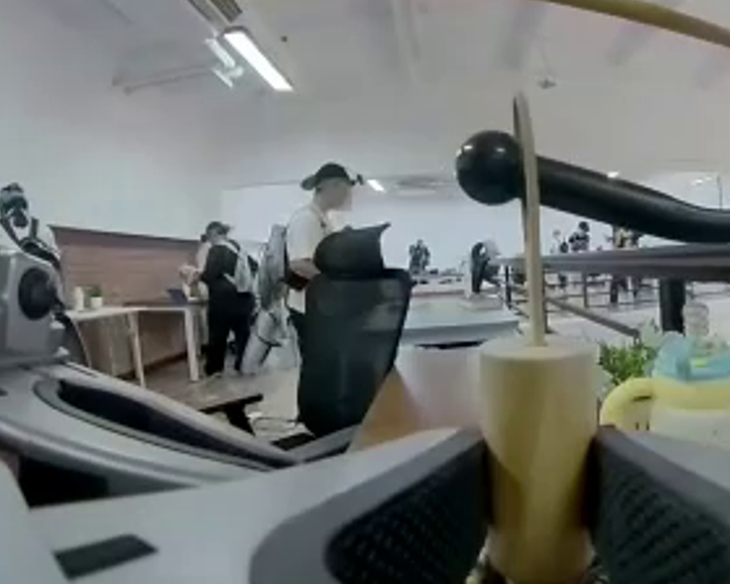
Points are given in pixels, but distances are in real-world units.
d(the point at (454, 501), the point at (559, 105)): 4900 mm
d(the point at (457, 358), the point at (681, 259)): 781 mm
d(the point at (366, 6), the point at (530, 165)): 4198 mm
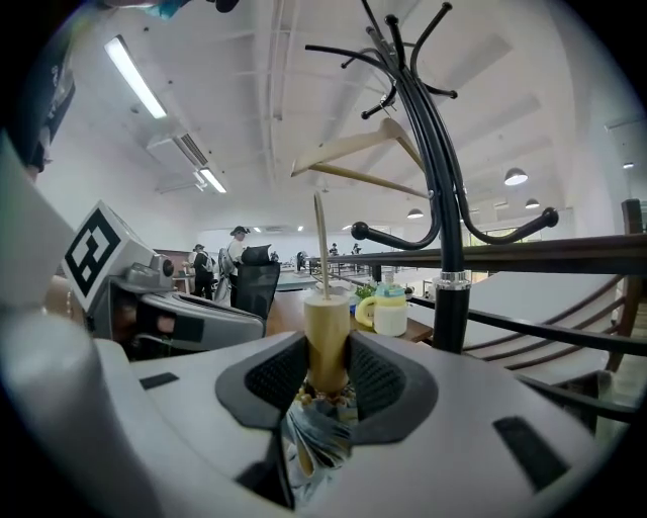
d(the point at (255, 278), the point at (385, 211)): 4750 mm
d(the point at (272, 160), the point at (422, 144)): 4054 mm
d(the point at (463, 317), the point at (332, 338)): 196 mm
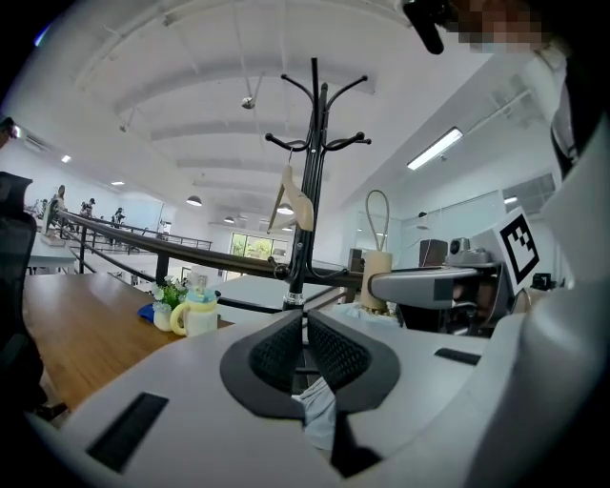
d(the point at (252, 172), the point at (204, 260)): 4281 mm
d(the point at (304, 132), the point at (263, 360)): 3711 mm
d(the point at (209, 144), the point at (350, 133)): 3539 mm
